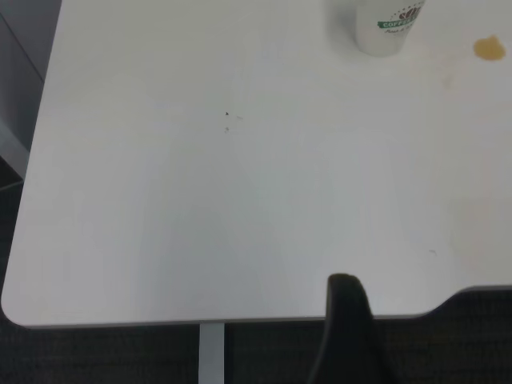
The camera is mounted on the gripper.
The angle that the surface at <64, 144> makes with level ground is 0 degrees.
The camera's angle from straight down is 27 degrees.
